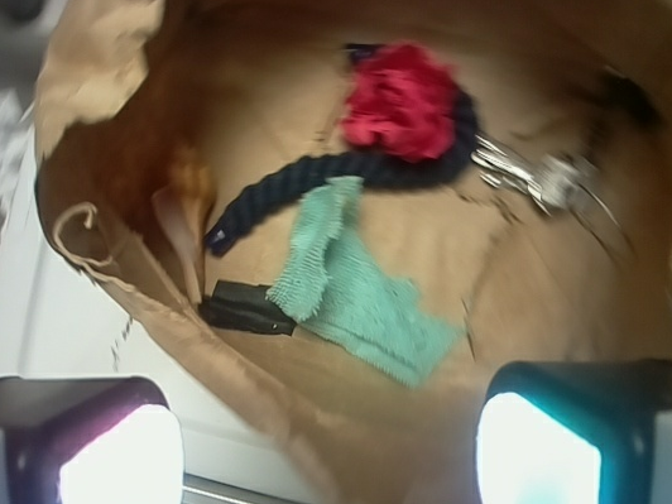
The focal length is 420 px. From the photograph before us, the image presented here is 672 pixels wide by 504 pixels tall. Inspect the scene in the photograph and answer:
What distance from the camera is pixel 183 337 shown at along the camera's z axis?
3.98 inches

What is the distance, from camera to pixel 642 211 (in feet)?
0.712

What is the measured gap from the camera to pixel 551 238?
0.765ft

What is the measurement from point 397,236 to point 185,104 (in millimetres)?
141

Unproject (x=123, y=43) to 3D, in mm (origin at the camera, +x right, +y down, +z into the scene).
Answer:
(-67, -66, 125)

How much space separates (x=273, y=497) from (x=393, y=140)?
198mm

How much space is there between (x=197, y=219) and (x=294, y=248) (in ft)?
0.175

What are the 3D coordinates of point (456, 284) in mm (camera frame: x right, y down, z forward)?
(67, 18, 233)

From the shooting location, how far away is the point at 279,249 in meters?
0.224

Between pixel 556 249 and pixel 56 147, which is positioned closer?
pixel 56 147

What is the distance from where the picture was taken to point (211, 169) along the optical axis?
228 mm

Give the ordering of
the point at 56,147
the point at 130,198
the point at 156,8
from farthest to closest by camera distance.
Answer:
the point at 130,198 > the point at 156,8 > the point at 56,147

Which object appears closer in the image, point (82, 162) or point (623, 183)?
point (82, 162)

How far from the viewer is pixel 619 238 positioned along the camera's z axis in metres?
0.225

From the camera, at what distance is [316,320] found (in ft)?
0.701

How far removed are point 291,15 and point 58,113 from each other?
0.530 feet

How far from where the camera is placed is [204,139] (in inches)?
9.03

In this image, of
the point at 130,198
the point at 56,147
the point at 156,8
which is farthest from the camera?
the point at 130,198

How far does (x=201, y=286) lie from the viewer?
0.220 m

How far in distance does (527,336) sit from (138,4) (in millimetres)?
233

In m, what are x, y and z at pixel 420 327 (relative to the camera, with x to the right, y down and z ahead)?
(0.045, 0.041, 0.225)

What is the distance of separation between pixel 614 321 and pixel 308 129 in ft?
0.636

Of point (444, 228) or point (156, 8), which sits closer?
point (156, 8)
